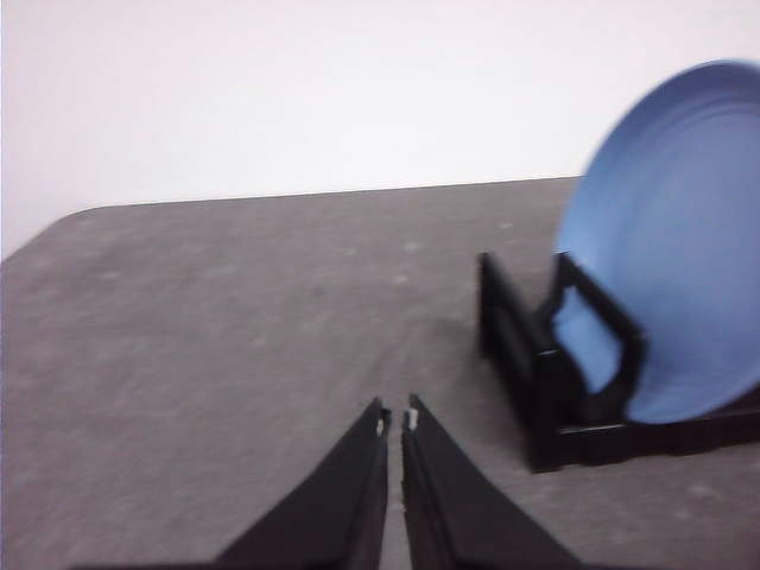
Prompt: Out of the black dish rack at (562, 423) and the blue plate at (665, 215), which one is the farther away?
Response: It's the blue plate.

